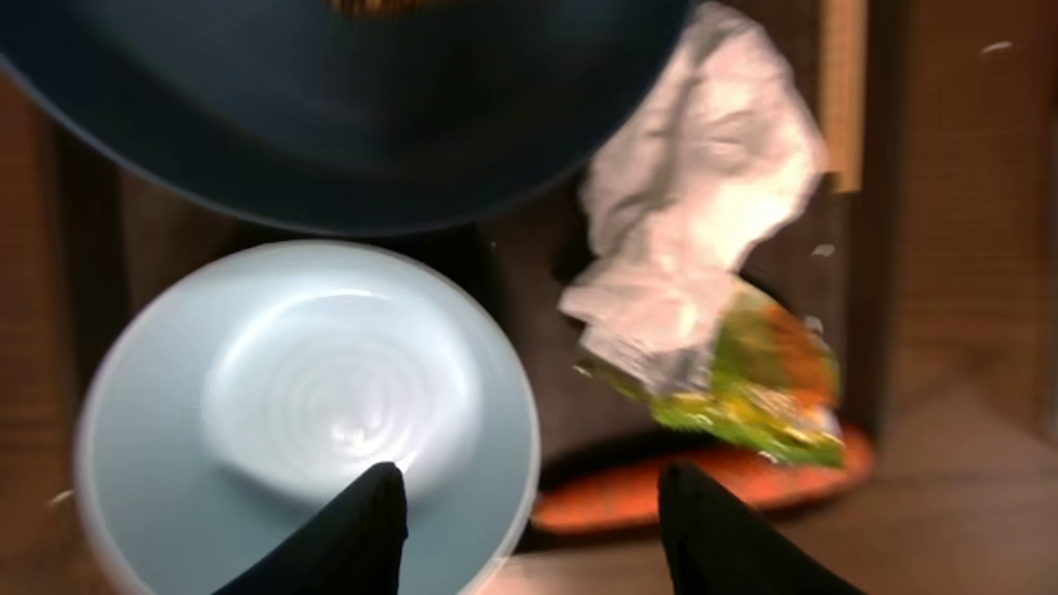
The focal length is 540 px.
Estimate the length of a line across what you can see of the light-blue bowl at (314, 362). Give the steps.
True size ~ 13.3 cm
Opposite edges: (83, 418), (536, 418)
Size in pixels = 536 - 83 = 453 px
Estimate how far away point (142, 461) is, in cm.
16.5
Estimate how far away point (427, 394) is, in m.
0.195
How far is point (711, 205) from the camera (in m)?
0.178
